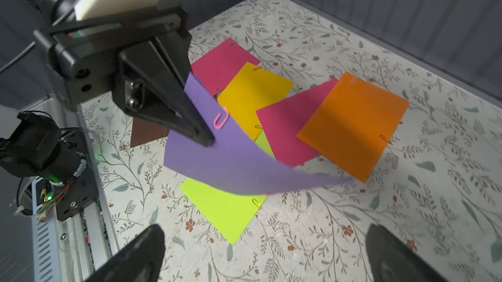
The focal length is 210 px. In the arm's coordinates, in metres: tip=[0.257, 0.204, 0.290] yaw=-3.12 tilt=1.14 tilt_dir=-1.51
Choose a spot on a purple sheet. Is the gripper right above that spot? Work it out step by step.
Purple sheet: pixel (232, 165)
Spot straight below the gripper: (284, 279)
Gap right in the picture ≈ -0.036 m
Gap up in the picture ≈ 0.062 m
Picture right, in the arm's axes = (cos(yaw), sin(yaw)) = (cos(-3.12), sin(-3.12)) = (-1.000, -0.022)
Picture up, in the arm's axes = (-sin(yaw), cos(yaw)) = (0.022, -1.000)
Move = gap right · picture right + gap up · picture up = -0.036 · (-1.000, -0.022) + 0.062 · (0.022, -1.000) = (0.037, -0.061) m
Goal = tip + move = (0.257, 0.204) + (0.037, -0.061) = (0.294, 0.143) m
Length of the move = √(0.037² + (-0.061)²) = 0.071 m
Lined up (within 0.02 m)? 0.071 ≥ 0.02, so no
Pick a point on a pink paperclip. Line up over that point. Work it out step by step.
Pink paperclip: pixel (217, 126)
Spot straight below the gripper: (284, 279)
Gap right in the picture ≈ -0.040 m
Gap up in the picture ≈ 0.074 m
Picture right, in the arm's axes = (cos(yaw), sin(yaw)) = (cos(-3.12), sin(-3.12)) = (-1.000, -0.022)
Picture up, in the arm's axes = (-sin(yaw), cos(yaw)) = (0.022, -1.000)
Move = gap right · picture right + gap up · picture up = -0.040 · (-1.000, -0.022) + 0.074 · (0.022, -1.000) = (0.042, -0.073) m
Goal = tip + move = (0.257, 0.204) + (0.042, -0.073) = (0.299, 0.131) m
Length of the move = √(0.042² + (-0.073)²) = 0.084 m
Already lined up (within 0.02 m)? 0.084 ≥ 0.02, so no
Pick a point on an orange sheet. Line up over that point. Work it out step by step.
Orange sheet: pixel (349, 130)
Spot straight below the gripper: (284, 279)
Gap right in the picture ≈ 0.142 m
Gap up in the picture ≈ 0.231 m
Picture right, in the arm's axes = (cos(yaw), sin(yaw)) = (cos(-3.12), sin(-3.12)) = (-1.000, -0.022)
Picture up, in the arm's axes = (-sin(yaw), cos(yaw)) = (0.022, -1.000)
Move = gap right · picture right + gap up · picture up = 0.142 · (-1.000, -0.022) + 0.231 · (0.022, -1.000) = (-0.137, -0.234) m
Goal = tip + move = (0.257, 0.204) + (-0.137, -0.234) = (0.120, -0.030) m
Length of the move = √((-0.137)² + (-0.234)²) = 0.271 m
Already lined up (within 0.02 m)? 0.271 ≥ 0.02, so no
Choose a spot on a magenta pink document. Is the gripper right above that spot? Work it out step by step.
Magenta pink document: pixel (284, 117)
Spot straight below the gripper: (284, 279)
Gap right in the picture ≈ 0.011 m
Gap up in the picture ≈ 0.272 m
Picture right, in the arm's axes = (cos(yaw), sin(yaw)) = (cos(-3.12), sin(-3.12)) = (-1.000, -0.022)
Picture up, in the arm's axes = (-sin(yaw), cos(yaw)) = (0.022, -1.000)
Move = gap right · picture right + gap up · picture up = 0.011 · (-1.000, -0.022) + 0.272 · (0.022, -1.000) = (-0.005, -0.272) m
Goal = tip + move = (0.257, 0.204) + (-0.005, -0.272) = (0.252, -0.068) m
Length of the move = √((-0.005)² + (-0.272)²) = 0.272 m
Lined up (within 0.02 m)? 0.272 ≥ 0.02, so no
